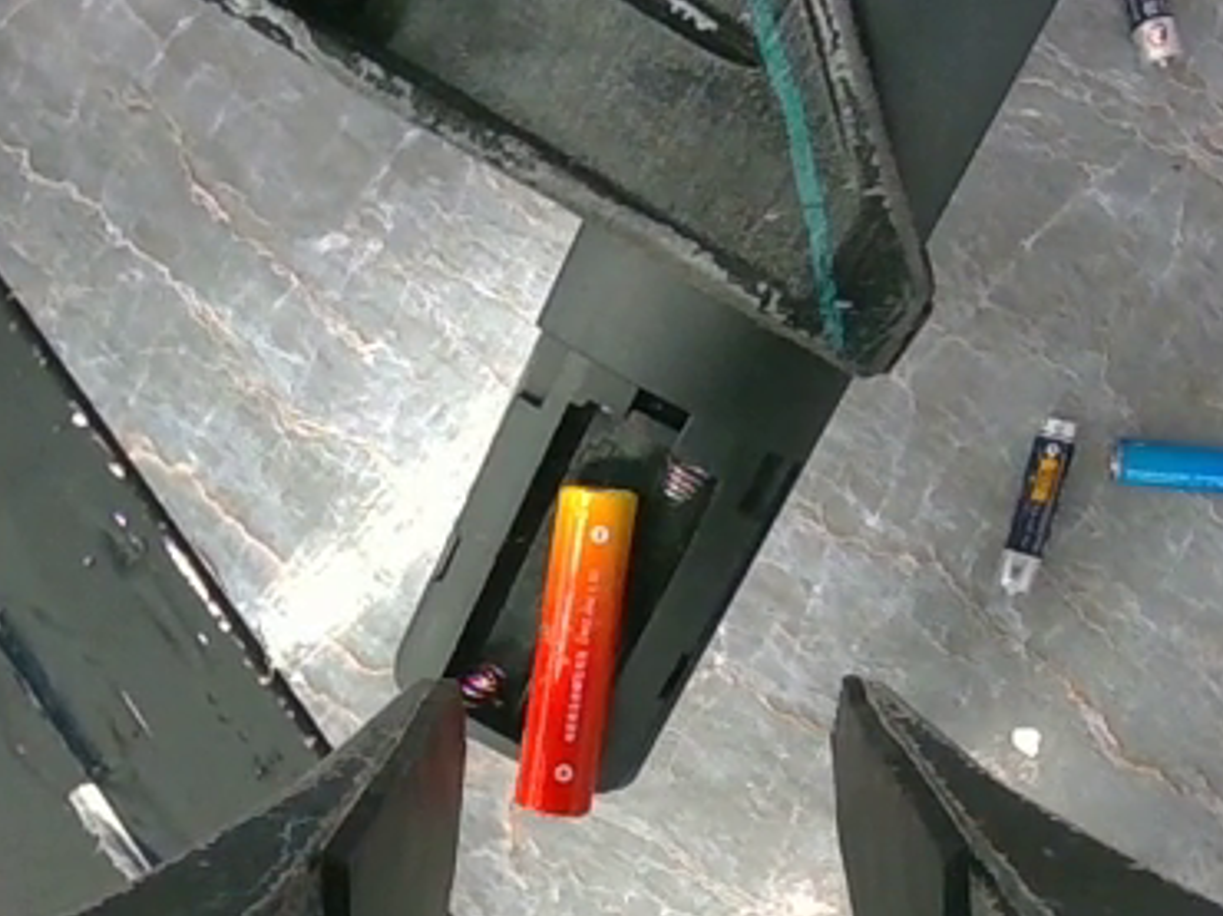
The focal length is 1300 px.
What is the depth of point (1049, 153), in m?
0.316
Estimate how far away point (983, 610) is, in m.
0.320
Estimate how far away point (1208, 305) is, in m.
0.309
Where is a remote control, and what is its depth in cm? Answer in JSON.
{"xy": [722, 381], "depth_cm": 15.8}
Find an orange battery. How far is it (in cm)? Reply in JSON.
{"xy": [566, 646], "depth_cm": 16.8}
